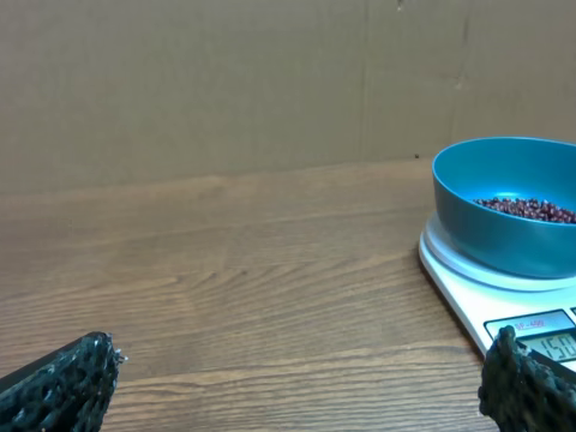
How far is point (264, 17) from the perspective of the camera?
1.697 ft

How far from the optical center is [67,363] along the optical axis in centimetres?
8.0

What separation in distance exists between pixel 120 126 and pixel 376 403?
1.666 ft

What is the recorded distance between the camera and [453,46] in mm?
549

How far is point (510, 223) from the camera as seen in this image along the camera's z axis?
0.264 metres

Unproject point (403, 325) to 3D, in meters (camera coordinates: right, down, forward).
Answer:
(0.097, 0.091, 0.319)

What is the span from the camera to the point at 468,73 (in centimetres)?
56.9

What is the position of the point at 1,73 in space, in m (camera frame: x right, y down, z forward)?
(-0.379, -0.189, 0.531)

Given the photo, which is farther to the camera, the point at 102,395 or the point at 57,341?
the point at 57,341

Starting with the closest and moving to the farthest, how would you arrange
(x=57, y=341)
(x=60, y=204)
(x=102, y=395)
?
(x=102, y=395), (x=57, y=341), (x=60, y=204)

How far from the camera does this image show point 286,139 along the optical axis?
0.604m

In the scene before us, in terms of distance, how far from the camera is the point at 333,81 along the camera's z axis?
563 mm

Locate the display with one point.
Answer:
(565, 348)

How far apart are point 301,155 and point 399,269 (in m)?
0.292

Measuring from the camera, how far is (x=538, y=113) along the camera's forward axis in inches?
23.89

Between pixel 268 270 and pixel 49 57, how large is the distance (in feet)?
1.363

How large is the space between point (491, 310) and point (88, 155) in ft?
1.873

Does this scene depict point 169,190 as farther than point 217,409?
Yes
